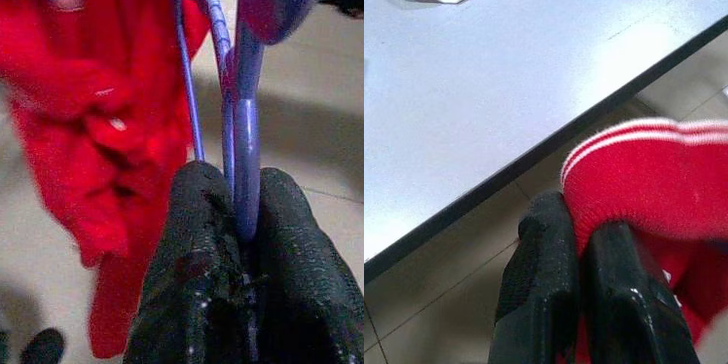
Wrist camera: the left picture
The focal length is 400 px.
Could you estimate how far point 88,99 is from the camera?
26.6 centimetres.

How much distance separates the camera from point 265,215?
7.3 centimetres.

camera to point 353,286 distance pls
6.3 centimetres.

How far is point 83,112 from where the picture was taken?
27.5 centimetres.

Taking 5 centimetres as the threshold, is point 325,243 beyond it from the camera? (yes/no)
Yes.

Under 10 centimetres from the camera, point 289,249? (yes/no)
Yes.

